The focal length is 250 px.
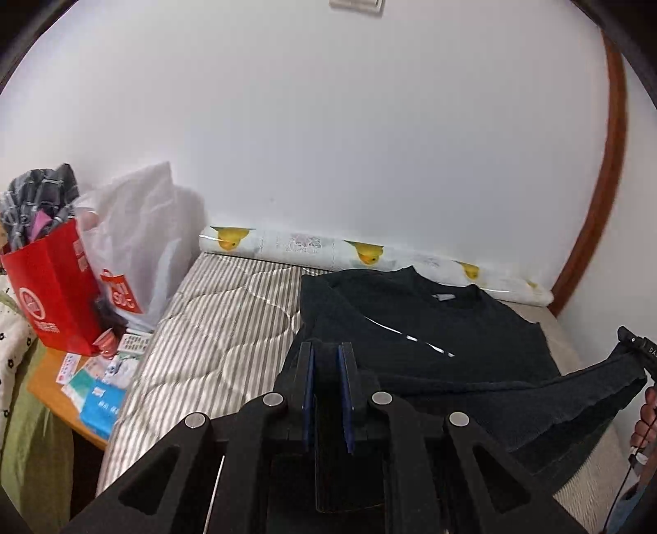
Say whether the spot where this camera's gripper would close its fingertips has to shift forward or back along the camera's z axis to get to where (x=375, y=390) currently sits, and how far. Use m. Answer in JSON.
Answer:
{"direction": "back", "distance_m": 0.048}

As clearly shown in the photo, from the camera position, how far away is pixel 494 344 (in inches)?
12.57

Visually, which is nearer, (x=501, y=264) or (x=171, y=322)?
(x=171, y=322)

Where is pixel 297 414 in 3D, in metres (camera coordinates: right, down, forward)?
(-0.009, 0.042, 0.074)

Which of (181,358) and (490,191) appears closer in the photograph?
(181,358)

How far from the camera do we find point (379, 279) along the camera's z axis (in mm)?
377

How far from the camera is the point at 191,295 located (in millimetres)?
333

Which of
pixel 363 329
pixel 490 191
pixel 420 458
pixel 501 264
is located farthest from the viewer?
pixel 501 264

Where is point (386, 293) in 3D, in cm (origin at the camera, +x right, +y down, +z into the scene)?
(9.2, 1.4, 37.1)

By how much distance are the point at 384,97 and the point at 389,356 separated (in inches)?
15.13

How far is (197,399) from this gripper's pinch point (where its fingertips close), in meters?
0.184

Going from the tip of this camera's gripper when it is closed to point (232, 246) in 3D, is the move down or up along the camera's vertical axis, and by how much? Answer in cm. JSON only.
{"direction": "up", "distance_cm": 9.8}

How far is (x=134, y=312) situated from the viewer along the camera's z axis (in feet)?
1.231

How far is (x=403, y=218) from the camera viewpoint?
0.437 metres

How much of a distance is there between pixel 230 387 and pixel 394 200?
15.18 inches

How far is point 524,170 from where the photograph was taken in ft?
1.164

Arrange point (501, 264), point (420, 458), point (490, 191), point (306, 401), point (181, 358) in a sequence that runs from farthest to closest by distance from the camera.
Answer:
point (501, 264)
point (490, 191)
point (181, 358)
point (306, 401)
point (420, 458)

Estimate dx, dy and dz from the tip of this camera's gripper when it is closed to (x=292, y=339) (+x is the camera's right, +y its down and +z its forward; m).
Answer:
(-0.040, 0.036, 0.181)

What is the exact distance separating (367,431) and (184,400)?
23.2 centimetres

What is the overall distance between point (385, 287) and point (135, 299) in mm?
432

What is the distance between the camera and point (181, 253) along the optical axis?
39.7 cm

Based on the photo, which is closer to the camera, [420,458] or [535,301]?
[420,458]

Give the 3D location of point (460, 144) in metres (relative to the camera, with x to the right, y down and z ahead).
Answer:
(0.238, -0.245, 0.348)

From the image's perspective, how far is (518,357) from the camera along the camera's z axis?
0.978ft

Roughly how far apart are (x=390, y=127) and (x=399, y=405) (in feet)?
1.335

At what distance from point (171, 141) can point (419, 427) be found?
0.513 m

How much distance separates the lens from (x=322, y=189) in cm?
40.9
